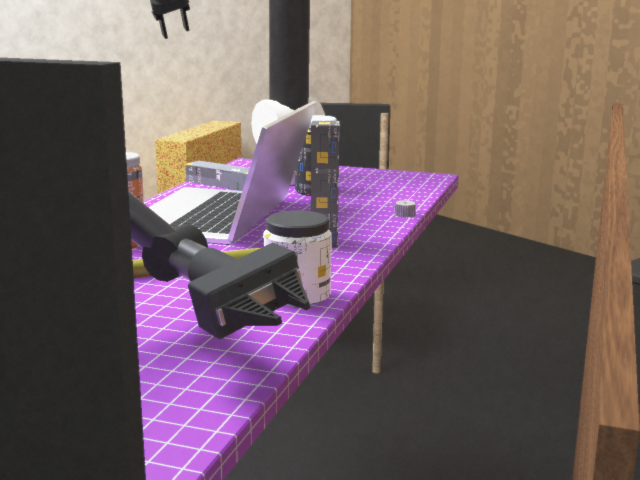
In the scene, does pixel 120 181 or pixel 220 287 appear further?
pixel 220 287

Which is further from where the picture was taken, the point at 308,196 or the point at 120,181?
the point at 308,196

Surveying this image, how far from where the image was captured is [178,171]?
154.25 inches

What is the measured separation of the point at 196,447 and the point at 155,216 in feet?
1.03

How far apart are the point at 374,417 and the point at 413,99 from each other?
2.65 meters

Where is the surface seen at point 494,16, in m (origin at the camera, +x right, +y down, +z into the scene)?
(0.886, -1.135, 4.253)

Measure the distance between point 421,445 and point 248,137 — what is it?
2747mm

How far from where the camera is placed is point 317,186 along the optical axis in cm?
127.2

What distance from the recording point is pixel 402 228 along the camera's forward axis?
140.5 cm

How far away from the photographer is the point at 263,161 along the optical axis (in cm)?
129.8

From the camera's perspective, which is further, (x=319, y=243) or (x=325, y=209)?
(x=325, y=209)

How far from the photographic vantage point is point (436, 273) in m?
3.81

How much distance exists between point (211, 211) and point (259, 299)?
0.64 metres

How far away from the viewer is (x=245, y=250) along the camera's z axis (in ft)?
3.93

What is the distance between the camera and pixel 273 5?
1.63 meters

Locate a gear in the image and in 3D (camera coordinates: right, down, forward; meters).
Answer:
(405, 209), at (0.150, -0.053, 1.465)

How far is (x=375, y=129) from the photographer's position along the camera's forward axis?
2.98 m

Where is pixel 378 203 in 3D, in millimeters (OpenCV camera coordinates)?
(109, -68, 1567)
